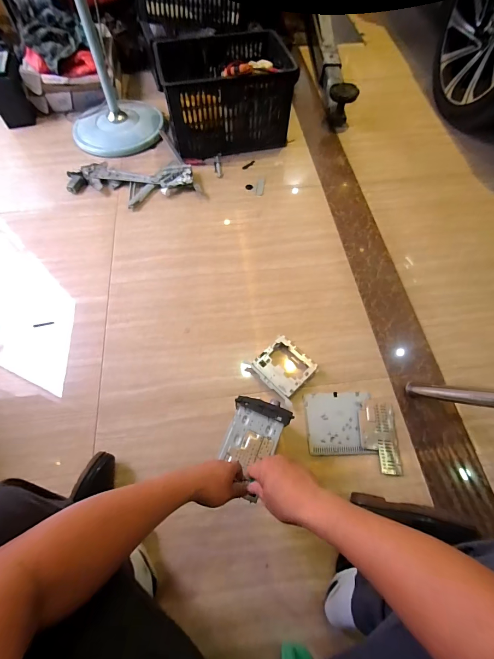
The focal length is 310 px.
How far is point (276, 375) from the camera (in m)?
0.83
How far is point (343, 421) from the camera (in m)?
0.80
